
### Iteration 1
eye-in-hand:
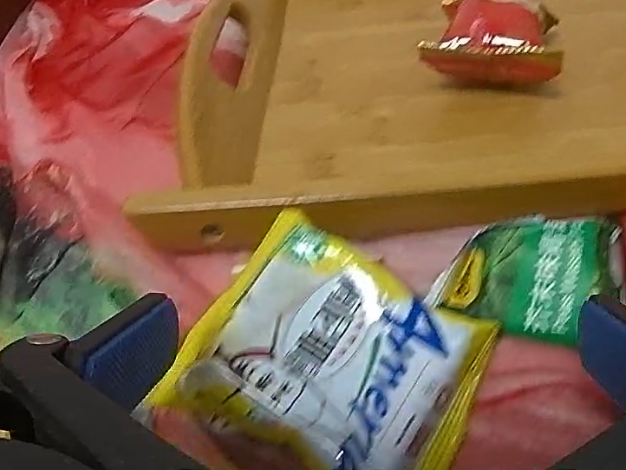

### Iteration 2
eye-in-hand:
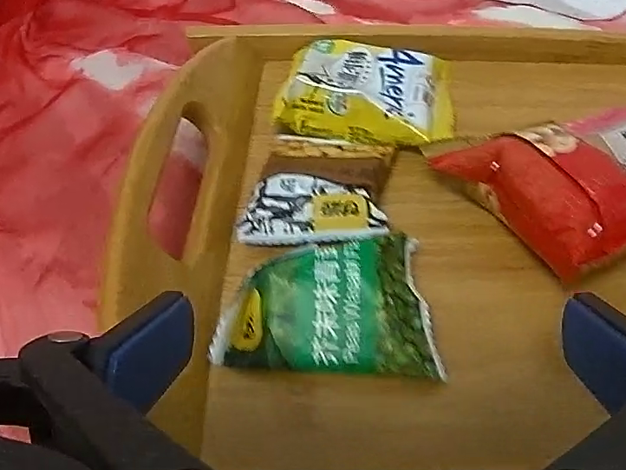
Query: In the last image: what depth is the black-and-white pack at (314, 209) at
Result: Approximately 23cm.
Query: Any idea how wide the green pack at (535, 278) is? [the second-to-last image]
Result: Probably around 4cm.
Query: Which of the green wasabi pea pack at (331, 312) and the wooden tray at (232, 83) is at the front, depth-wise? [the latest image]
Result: The green wasabi pea pack is the nearer one.
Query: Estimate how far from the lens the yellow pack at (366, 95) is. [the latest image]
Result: I'd estimate 28cm.
